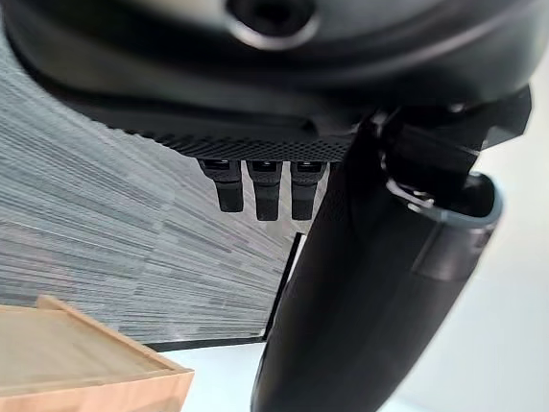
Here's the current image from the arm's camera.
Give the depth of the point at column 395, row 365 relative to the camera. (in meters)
Around 0.060m.
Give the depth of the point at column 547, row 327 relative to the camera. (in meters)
Around 0.803m.
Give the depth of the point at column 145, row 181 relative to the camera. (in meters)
Around 0.777m.
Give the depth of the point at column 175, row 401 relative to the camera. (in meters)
Around 0.428m.
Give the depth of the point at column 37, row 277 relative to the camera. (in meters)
Around 0.614m.
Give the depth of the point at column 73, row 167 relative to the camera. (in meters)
Around 0.635m.
